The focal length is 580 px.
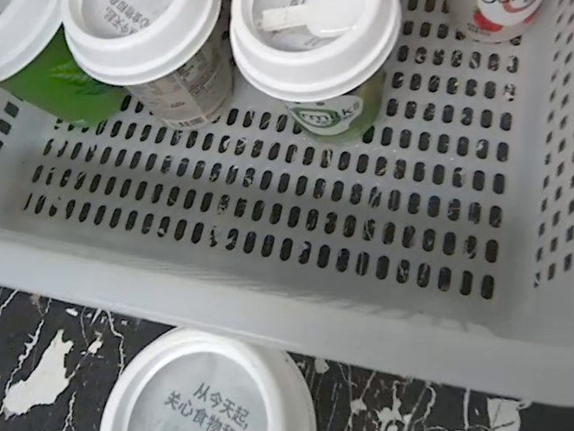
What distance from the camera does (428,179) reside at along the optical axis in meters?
0.279

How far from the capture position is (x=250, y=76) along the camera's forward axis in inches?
9.59

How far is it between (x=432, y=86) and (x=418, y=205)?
63 millimetres

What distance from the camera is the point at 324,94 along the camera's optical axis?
233 millimetres

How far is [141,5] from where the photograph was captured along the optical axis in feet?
0.872

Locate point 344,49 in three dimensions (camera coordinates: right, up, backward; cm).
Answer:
(2.3, 6.1, -22.4)

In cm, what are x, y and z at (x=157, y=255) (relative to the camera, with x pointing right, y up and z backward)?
(-6.4, -1.8, -30.1)

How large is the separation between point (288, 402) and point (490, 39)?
202 mm

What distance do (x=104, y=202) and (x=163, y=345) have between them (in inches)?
5.42

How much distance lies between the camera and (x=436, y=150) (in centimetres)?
28.3

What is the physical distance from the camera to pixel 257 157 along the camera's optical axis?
306mm

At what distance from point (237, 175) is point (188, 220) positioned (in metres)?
0.033

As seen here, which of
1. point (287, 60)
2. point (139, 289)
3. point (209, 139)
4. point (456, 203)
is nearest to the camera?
point (139, 289)

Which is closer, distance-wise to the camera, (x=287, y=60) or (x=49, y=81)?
(x=287, y=60)

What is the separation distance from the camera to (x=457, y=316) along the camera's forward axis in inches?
10.03

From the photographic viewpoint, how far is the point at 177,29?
0.249 m

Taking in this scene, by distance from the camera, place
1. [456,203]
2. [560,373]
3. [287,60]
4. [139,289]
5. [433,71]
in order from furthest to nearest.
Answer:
[433,71] → [456,203] → [287,60] → [139,289] → [560,373]

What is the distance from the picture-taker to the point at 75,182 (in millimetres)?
330

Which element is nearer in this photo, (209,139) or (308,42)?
(308,42)

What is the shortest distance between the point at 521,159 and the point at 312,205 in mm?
103

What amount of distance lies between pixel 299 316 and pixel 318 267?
110 millimetres

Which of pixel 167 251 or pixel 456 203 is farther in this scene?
pixel 167 251

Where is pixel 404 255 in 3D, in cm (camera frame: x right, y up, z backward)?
(5.5, -1.7, -26.9)
